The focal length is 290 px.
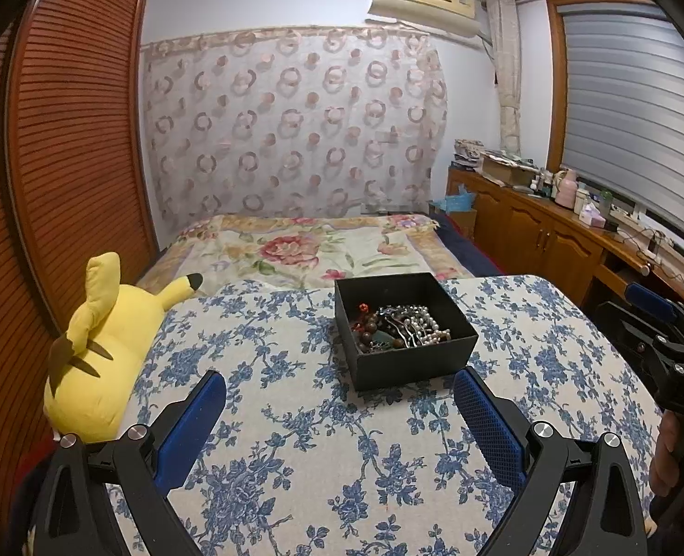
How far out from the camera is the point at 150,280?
868mm

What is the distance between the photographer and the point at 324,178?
2075mm

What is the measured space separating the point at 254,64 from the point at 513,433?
7.396 feet

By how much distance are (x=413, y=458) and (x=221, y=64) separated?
2.301 meters

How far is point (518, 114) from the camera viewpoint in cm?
163.8

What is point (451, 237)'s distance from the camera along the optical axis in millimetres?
1348

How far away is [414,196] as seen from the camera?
224.2 centimetres

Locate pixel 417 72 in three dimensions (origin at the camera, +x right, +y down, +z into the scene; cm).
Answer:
(57.7, -158.8, 172.1)

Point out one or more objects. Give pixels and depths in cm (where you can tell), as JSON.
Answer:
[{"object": "black open box", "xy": [415, 361], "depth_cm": 25.6}, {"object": "flowered cover", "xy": [313, 250], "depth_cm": 119.8}, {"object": "louvred wooden wardrobe", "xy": [64, 162]}, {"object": "yellow plush toy", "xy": [105, 342], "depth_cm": 41.0}]

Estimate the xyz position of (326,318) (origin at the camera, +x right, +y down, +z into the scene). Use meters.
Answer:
(-0.020, 0.053, 0.369)

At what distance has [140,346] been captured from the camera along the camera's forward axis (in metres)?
0.468

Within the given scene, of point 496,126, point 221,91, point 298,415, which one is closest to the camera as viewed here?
point 298,415

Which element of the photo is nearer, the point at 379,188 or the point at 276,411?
the point at 276,411

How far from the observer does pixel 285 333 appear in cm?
34.2

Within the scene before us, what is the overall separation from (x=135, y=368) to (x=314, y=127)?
1.930m

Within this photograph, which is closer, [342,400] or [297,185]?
[342,400]

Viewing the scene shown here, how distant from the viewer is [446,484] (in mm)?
179

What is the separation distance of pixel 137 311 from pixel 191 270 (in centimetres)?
46.3
